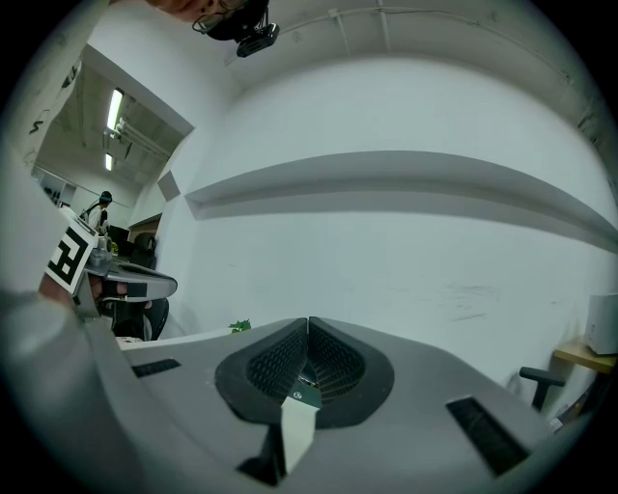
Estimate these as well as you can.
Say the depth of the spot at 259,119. 78.6 cm.
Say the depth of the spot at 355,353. 6.5 cm.
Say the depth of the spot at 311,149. 51.6 cm.
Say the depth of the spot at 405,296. 42.5 cm.
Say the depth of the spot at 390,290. 44.8 cm.
